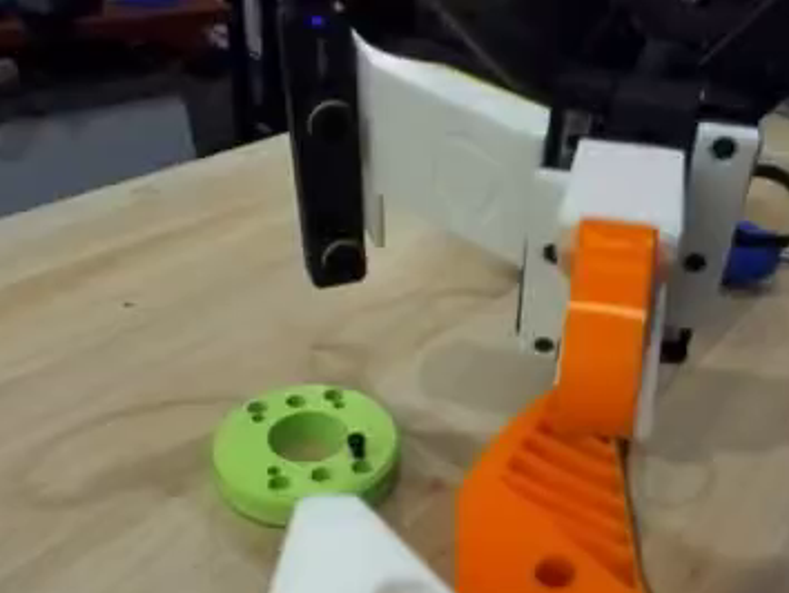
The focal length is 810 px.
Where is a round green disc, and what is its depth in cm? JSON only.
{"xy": [306, 442], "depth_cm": 41.3}
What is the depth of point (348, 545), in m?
0.117
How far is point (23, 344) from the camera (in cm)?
46.4
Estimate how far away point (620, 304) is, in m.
0.170
